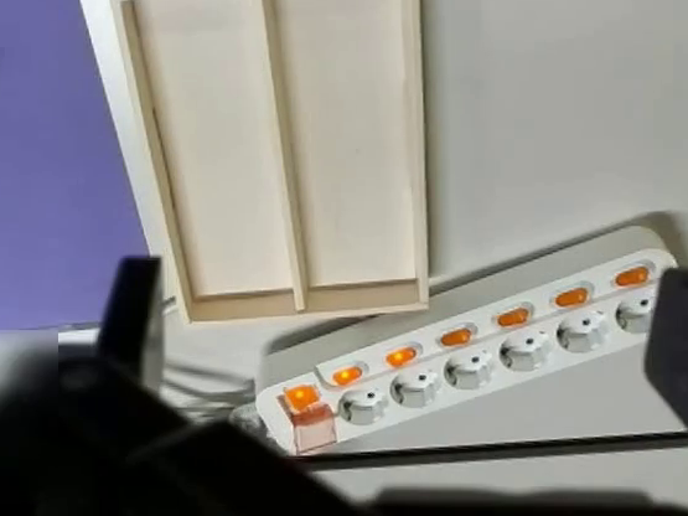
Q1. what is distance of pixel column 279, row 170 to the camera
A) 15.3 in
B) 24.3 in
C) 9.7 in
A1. B)

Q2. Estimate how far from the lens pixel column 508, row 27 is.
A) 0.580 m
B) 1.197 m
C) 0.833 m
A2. A)

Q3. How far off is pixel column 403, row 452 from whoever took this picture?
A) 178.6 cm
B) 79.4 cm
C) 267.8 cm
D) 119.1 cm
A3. B)

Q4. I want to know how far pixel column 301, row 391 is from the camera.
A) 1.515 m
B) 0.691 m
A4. B)

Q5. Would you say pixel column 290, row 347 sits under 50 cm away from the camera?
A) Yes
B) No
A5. B)

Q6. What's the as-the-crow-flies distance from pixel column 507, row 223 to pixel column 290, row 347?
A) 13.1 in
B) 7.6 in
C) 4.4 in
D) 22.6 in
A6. B)

